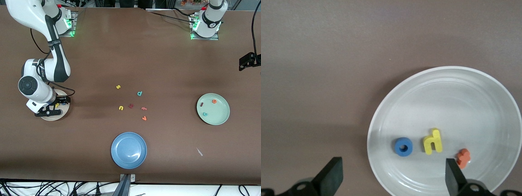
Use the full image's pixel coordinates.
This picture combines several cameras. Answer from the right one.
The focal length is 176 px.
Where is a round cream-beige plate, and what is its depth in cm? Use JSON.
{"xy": [496, 102], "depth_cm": 22.3}
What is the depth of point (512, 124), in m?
0.226
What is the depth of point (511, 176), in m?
0.267
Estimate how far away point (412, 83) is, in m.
0.207
